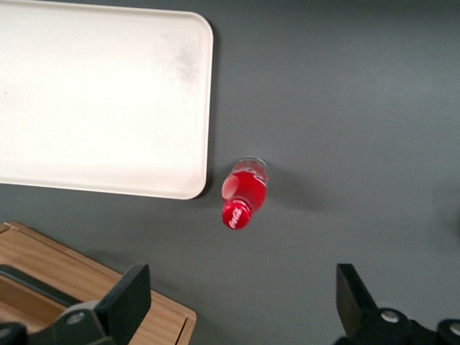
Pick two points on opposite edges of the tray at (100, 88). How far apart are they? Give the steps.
True span ~ 26.5 cm
Edge pixels: (90, 190), (104, 7)
Span in the image = sqrt((104 - 90)**2 + (190 - 7)**2) = 184 px
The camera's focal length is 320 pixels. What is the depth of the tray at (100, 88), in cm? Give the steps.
Distance = focal length * true span / span in the image = 320 * 26.5 / 184 = 46.1 cm
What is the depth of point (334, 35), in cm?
43.6
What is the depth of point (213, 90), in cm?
45.4
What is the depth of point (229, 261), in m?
0.50
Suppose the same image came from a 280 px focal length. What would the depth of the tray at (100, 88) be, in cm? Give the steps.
Distance = focal length * true span / span in the image = 280 * 26.5 / 184 = 40.3 cm
